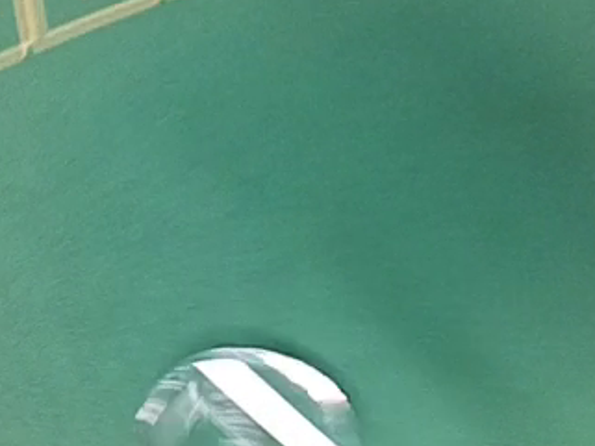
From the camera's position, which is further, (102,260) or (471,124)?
(102,260)

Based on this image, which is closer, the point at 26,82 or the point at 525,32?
the point at 525,32

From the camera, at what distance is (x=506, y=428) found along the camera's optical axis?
0.166m

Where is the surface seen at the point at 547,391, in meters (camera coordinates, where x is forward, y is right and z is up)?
(0.162, 0.069, -0.047)

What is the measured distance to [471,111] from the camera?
153 mm

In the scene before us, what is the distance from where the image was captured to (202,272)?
171 mm

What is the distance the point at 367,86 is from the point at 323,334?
6.7cm

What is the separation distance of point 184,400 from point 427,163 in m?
0.096

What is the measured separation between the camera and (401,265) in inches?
6.39

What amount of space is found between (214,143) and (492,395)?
10.2cm

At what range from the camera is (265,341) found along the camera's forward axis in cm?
17.2

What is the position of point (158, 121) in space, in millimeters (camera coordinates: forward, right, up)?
(166, -38, 27)

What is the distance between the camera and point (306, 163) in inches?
6.37

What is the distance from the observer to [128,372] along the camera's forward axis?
180 mm

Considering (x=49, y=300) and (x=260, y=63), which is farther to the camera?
(x=49, y=300)

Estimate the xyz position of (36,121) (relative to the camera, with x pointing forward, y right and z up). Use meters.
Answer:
(0.172, -0.076, 0.029)

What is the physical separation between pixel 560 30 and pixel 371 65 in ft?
0.163

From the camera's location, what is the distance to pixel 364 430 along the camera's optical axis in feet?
0.564

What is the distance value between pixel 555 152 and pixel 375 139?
46 mm

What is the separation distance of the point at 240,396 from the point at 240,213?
5.2cm

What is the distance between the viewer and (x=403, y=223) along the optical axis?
0.160m
